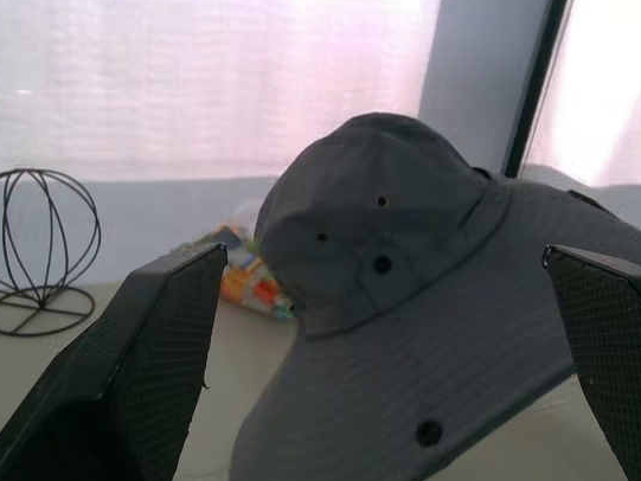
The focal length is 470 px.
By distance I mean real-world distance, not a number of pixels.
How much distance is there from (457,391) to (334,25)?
801 millimetres

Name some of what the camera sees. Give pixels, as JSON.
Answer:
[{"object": "smaller round wire stand", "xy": [30, 247]}]

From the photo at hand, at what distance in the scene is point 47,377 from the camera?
6.5cm

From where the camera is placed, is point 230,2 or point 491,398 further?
point 230,2

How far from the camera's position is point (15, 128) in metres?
0.74

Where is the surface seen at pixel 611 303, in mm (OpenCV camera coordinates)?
(51, 11, 79)

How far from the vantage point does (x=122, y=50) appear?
742mm

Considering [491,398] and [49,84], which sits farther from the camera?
[49,84]

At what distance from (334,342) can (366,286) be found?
0.03 meters

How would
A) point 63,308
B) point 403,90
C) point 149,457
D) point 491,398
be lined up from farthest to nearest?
point 403,90
point 63,308
point 491,398
point 149,457

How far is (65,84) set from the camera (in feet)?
2.42

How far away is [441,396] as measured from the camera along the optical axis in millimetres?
193

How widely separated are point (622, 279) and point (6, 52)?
2.789 ft

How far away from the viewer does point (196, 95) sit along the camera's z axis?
81.2 cm

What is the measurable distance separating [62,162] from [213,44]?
31.8 centimetres

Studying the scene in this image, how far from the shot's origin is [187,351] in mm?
83

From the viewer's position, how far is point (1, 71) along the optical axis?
70.0 cm

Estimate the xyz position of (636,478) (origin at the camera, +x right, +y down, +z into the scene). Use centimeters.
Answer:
(5.0, 3.8, 7.2)
